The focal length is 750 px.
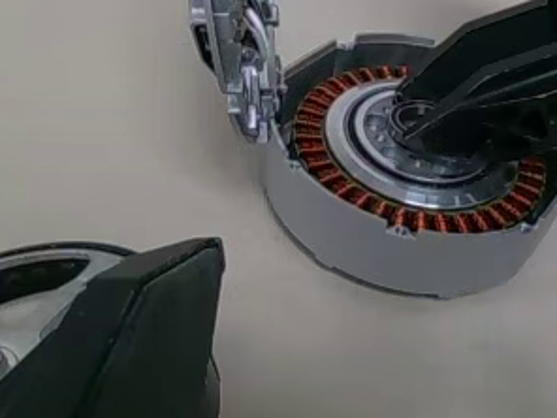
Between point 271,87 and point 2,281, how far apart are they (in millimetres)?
73

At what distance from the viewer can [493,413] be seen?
167 mm

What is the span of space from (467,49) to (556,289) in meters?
0.069

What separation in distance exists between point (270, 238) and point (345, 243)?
0.83 inches

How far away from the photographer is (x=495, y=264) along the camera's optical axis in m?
0.185

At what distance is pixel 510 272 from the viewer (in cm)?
19.1

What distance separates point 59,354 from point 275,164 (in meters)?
0.120

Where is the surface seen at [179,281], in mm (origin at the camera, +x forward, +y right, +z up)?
(89, -11, -8)

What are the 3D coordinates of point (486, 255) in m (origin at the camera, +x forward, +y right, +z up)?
(0.180, 0.052, -0.012)

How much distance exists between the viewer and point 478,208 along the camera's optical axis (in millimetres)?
183

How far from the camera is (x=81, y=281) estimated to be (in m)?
0.158

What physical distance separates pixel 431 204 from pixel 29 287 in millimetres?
92

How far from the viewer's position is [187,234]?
189mm

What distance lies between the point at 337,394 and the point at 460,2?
0.583 feet

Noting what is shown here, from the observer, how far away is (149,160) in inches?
7.94

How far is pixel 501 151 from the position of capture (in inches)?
7.34

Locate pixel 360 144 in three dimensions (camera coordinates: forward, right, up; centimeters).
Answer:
(19.2, 2.1, 1.7)

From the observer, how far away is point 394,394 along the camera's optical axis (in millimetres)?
167
